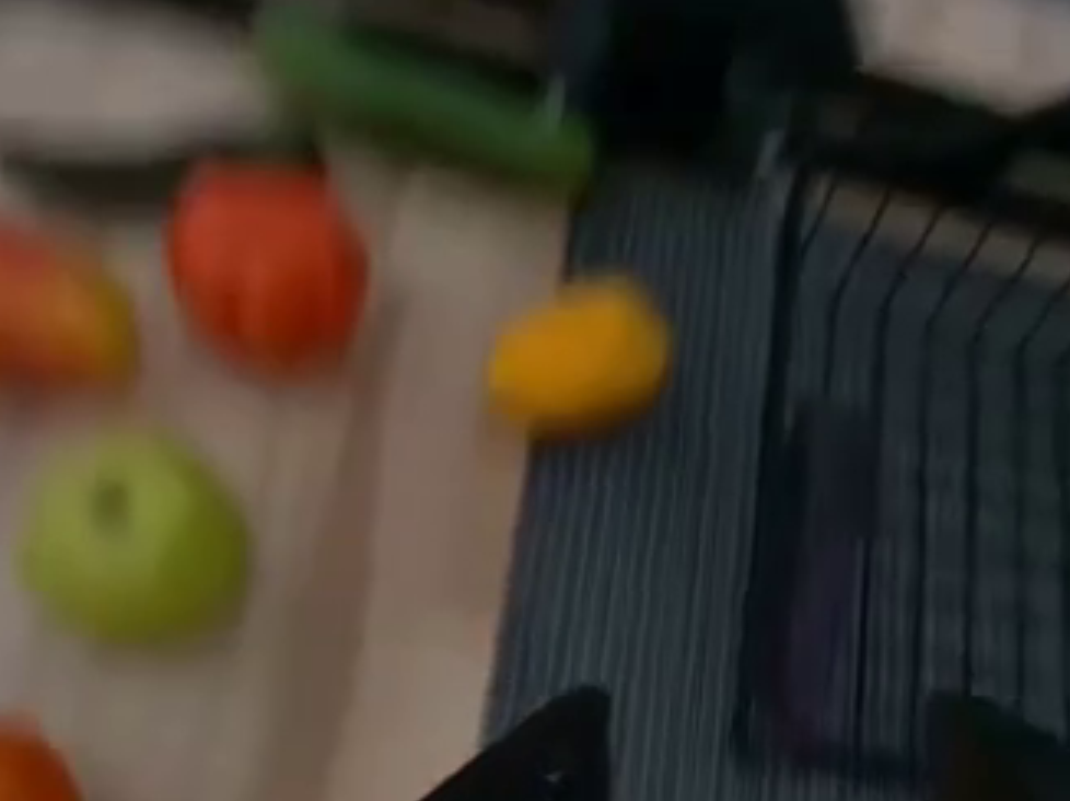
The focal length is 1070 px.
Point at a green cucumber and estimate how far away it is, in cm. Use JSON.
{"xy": [356, 80], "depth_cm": 47.7}
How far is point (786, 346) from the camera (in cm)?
51.2
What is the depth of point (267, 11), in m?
0.488
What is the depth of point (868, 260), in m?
0.546
